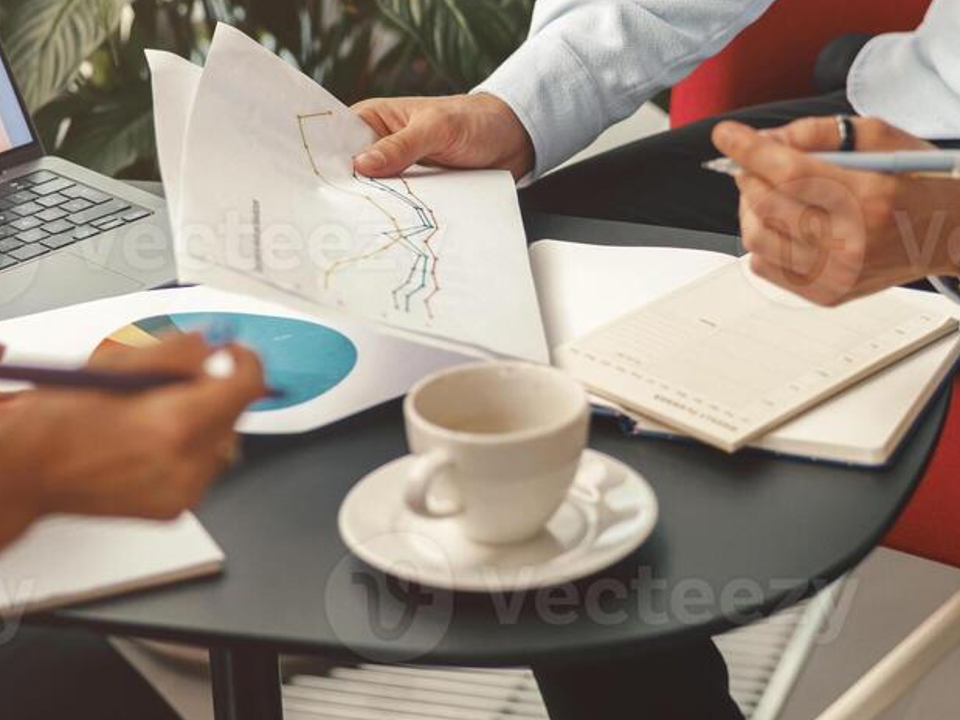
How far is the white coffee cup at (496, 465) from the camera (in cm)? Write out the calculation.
Edges: (403, 417), (591, 417)
Actual size ≈ 9.6 cm
Size in the image = 591 − 403 = 188 px
Focal length ≈ 2140 px
Depth = focal length × actual size ÷ size in the image = 2140 × 9.6 ÷ 188 = 109.3 cm
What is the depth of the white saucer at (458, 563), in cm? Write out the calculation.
Edges: (337, 525), (659, 513)
Actual size ≈ 16.8 cm
Size in the image = √((659 − 337)² + (525 − 513)²) = 322 px
Depth = focal length × actual size ÷ size in the image = 2140 × 16.8 ÷ 322 = 111.7 cm
